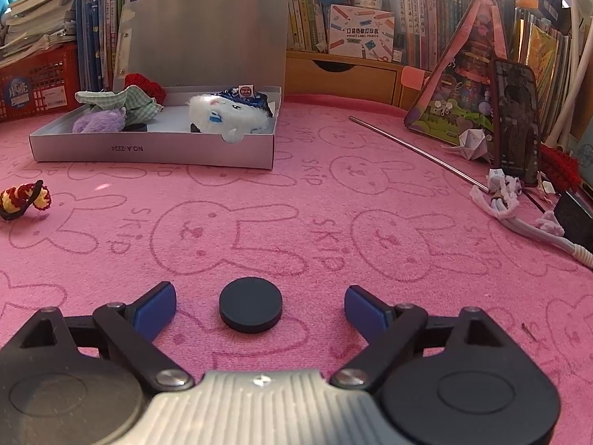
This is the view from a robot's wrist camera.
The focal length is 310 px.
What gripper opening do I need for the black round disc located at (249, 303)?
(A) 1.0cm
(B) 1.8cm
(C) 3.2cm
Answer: C
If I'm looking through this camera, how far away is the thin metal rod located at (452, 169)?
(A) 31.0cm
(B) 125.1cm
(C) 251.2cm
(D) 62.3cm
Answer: A
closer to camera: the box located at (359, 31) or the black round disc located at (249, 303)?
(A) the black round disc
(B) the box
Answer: A
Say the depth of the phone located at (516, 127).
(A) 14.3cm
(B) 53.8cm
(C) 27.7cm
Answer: C
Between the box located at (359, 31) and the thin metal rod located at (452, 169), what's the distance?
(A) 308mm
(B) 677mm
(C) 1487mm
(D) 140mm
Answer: A
